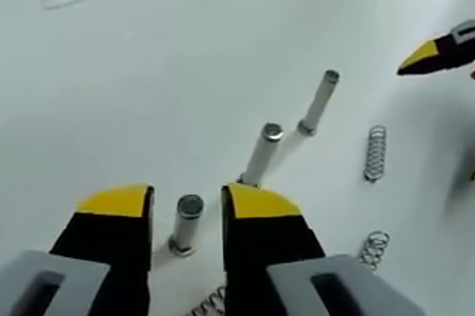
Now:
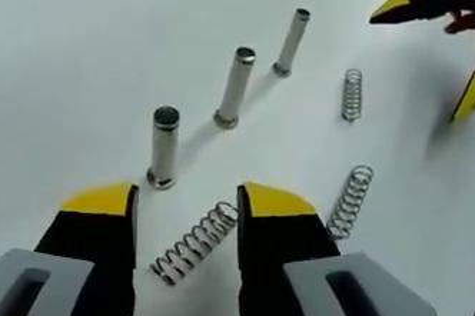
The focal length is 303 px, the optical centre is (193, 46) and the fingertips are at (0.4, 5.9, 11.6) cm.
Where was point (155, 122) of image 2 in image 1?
[179, 211]
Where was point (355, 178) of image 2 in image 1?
[371, 244]
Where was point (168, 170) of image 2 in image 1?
[188, 240]
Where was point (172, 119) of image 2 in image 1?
[196, 209]
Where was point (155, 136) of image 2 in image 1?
[178, 221]
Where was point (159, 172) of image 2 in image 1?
[180, 240]
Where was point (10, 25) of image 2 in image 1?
[32, 69]
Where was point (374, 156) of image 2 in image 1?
[392, 218]
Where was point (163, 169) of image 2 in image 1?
[184, 238]
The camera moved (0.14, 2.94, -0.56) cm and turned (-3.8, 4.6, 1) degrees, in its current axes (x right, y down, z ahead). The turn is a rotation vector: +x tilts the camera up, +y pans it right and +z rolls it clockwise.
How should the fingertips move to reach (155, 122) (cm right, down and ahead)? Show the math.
Match in image 1: (179, 211)
Lens distortion: too large to triangulate
Depth ≈ 12.2 cm
Right of the camera ≈ -1.6 cm
Down from the camera ≈ 3.2 cm
Offset = (right, down, depth) - fingertips = (-1.6, 3.2, 12.2) - (0.4, 5.9, 11.6) = (-2.0, -2.7, 0.6) cm
Between the fingers? no
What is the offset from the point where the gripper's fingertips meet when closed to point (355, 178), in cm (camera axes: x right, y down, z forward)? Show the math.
Match in image 1: (371, 244)
Lens distortion: too large to triangulate
Depth ≈ 16.3 cm
Right of the camera ≈ 10.5 cm
Down from the camera ≈ 8.6 cm
Offset = (right, down, depth) - fingertips = (10.5, 8.6, 16.3) - (0.4, 5.9, 11.6) = (10.1, 2.7, 4.7) cm
Between the fingers? no
